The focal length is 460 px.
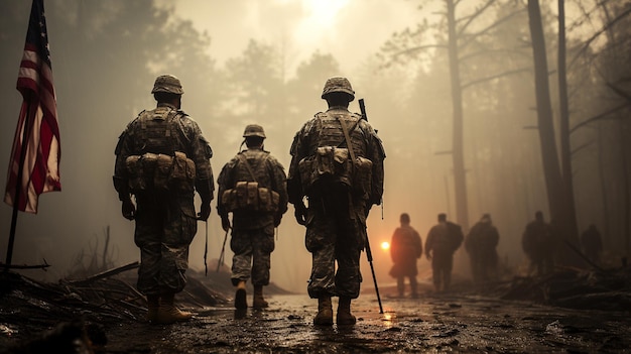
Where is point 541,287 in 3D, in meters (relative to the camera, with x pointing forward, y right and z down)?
(8.88, 4.35, 2.13)

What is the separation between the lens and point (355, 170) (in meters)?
4.66

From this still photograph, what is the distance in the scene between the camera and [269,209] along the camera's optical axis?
23.3 feet

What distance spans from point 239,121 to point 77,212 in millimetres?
12909

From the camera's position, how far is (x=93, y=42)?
66.3 ft

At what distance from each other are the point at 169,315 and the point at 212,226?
123 feet

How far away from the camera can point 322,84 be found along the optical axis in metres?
33.4

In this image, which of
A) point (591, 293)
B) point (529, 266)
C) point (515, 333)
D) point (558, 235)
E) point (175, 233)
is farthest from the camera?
point (529, 266)

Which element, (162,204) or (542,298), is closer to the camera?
(162,204)

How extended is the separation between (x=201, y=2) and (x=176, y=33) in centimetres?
1136

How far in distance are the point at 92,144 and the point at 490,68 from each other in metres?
26.0

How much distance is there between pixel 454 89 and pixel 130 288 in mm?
16592

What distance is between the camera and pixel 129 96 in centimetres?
2330

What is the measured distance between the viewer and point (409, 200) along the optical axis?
5428 cm

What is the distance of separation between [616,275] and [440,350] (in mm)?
6398

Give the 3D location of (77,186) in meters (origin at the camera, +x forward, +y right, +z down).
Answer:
(21.41, -11.05, 0.42)

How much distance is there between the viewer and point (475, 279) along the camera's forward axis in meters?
15.5

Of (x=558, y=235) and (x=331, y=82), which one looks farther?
(x=558, y=235)

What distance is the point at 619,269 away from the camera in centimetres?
831

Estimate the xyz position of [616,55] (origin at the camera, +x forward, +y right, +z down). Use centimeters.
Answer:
(1877, 1223, -492)

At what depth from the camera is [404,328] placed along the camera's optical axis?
164 inches

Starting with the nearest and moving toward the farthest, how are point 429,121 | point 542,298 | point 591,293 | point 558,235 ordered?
point 591,293, point 542,298, point 558,235, point 429,121

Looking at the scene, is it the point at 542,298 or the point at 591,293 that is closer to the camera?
the point at 591,293
